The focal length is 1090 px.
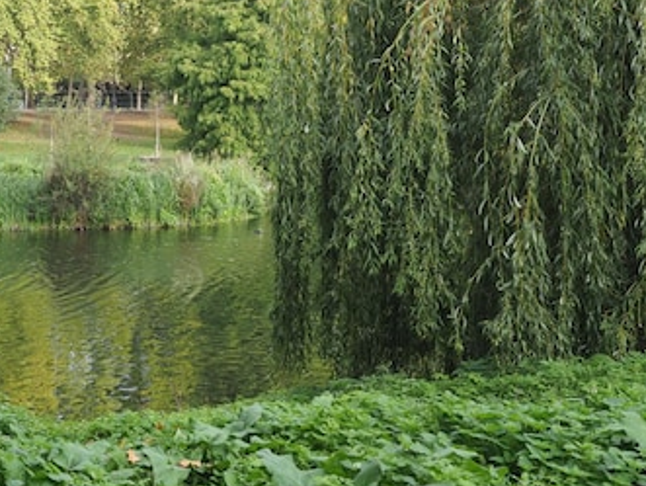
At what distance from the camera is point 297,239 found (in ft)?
30.2

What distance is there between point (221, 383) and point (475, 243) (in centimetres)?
367

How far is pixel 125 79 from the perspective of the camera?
46.4 meters

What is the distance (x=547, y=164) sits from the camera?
26.0ft

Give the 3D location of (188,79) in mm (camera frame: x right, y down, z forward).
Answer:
(-3723, -4545, 29761)

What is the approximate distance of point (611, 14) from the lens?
8001 mm

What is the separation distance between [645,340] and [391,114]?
2.43 m

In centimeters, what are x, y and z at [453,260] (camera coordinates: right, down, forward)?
(98, 13, 836)

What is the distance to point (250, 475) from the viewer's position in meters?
4.55

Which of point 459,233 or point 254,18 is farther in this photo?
point 254,18

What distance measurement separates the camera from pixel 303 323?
9436mm

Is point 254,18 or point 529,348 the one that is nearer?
point 529,348

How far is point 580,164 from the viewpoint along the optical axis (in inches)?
310

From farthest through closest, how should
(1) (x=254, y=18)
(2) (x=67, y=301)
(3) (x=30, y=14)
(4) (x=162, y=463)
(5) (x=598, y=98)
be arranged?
(3) (x=30, y=14), (1) (x=254, y=18), (2) (x=67, y=301), (5) (x=598, y=98), (4) (x=162, y=463)

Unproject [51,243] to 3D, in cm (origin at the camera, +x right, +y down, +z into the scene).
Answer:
(-519, 2, 2051)

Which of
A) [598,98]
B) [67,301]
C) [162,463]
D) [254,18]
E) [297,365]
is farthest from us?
[254,18]

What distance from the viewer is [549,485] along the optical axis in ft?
15.2

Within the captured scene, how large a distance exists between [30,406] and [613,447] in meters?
6.49

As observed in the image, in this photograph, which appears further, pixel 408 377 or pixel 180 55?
pixel 180 55

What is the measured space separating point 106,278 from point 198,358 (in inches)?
203

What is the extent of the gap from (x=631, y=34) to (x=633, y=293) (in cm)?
183

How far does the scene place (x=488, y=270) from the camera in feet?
27.6

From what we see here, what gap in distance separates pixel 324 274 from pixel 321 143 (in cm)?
111
